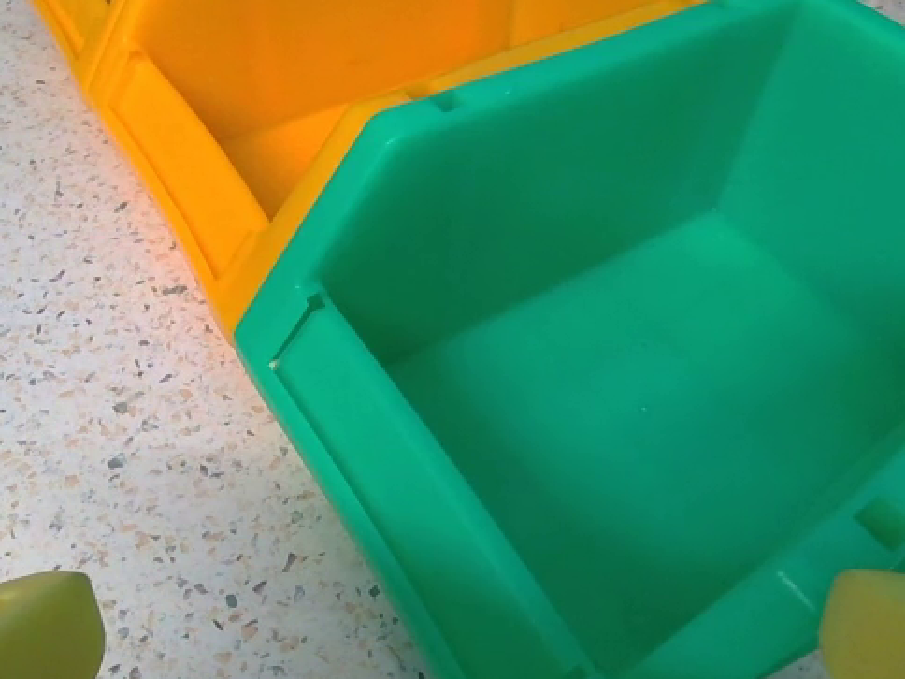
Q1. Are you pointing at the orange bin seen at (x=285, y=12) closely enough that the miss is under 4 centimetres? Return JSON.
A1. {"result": false}

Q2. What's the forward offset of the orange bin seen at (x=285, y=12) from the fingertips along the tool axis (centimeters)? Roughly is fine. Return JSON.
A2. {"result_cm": 20}

